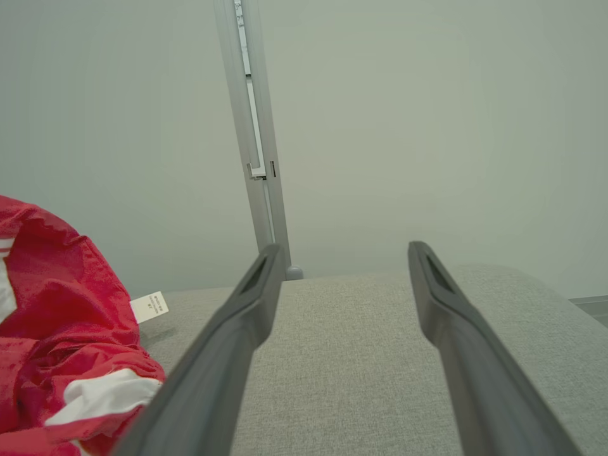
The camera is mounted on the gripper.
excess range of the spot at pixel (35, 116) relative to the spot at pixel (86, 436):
19.9 inches
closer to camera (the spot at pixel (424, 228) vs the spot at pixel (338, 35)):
the spot at pixel (338, 35)
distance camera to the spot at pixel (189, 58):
24.8 inches
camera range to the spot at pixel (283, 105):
26.0 inches
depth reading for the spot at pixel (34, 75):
25.4 inches
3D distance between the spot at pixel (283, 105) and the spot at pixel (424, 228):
17.0 inches
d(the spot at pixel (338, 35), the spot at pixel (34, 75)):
24.0 inches
